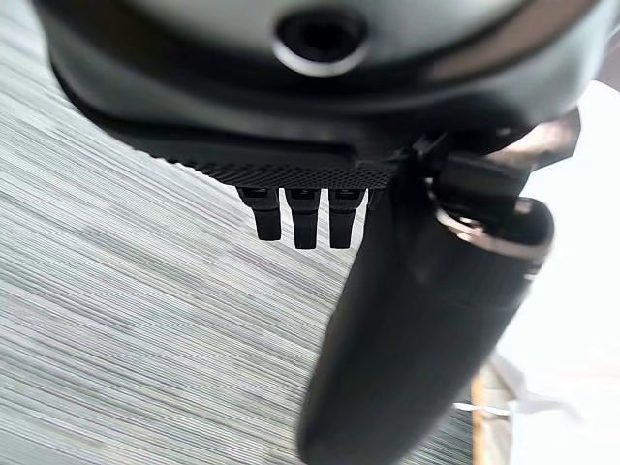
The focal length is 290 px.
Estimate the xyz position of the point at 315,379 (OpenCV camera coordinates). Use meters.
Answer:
(-0.002, 0.034, 0.073)

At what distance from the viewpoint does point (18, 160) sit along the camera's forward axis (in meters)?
0.55

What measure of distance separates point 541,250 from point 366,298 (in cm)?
3.1

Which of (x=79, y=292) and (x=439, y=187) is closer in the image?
(x=439, y=187)

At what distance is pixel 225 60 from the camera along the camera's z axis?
42 millimetres

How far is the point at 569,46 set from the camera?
41 mm

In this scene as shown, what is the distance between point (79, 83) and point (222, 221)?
2.174 feet

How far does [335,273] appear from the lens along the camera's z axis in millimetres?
754

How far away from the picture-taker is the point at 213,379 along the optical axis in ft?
1.75

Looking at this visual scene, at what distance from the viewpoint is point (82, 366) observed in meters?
0.46

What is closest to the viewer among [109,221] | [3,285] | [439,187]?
[439,187]

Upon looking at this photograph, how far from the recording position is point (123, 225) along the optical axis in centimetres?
58.1

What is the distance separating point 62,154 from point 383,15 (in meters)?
0.78

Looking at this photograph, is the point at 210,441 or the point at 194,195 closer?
the point at 210,441

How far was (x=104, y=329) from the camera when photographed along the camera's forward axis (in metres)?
0.50

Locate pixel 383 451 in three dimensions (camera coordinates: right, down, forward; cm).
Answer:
(1.4, 4.8, 6.7)

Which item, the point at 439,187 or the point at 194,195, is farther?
the point at 194,195

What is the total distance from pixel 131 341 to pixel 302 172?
22.59 inches

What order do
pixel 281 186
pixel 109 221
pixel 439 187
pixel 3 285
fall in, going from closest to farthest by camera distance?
pixel 439 187 → pixel 281 186 → pixel 3 285 → pixel 109 221

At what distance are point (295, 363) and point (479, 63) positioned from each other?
24.91 inches

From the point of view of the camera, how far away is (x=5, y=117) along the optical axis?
56.9cm

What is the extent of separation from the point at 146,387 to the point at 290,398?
25.1 cm

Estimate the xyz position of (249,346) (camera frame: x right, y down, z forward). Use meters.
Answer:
(-0.148, 0.204, 0.583)
